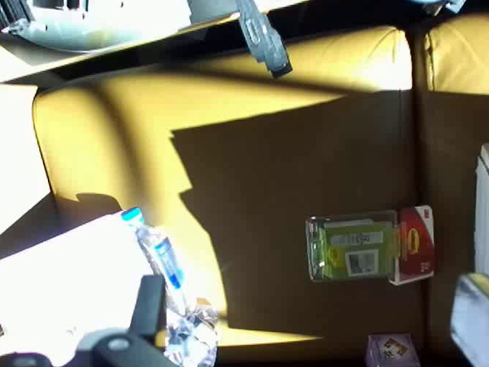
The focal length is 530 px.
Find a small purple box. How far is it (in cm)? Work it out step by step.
Location: (393, 362)
Edges: (365, 362), (419, 361)
Span in pixels = √((419 - 365)² + (362 - 361)²) = 54 px
Actual span ≈ 7.8 cm
Distance = focal length · actual span / span in pixels = 530 · 7.8 / 54 = 76.6 cm
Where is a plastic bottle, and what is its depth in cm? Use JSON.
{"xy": [164, 258], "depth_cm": 80.6}
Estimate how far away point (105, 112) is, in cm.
81.4
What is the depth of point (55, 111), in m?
0.839
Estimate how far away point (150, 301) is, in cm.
13.7
